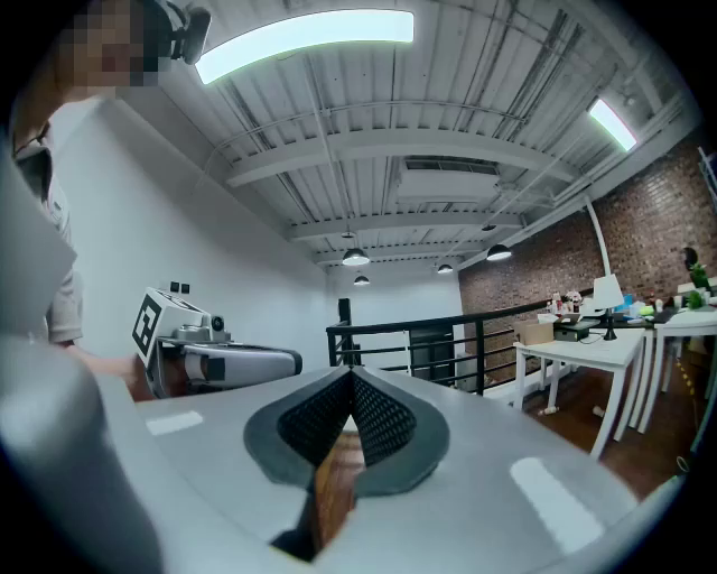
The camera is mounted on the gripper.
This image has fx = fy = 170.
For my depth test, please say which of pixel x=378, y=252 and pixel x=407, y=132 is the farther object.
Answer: Pixel x=378, y=252.
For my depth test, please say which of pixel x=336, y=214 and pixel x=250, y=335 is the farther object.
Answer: Pixel x=336, y=214.
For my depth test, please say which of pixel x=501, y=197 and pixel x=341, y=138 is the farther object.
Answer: Pixel x=501, y=197.
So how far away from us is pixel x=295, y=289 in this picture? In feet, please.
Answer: 12.4 feet.
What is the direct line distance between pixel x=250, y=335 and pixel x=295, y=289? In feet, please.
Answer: 5.6 feet.
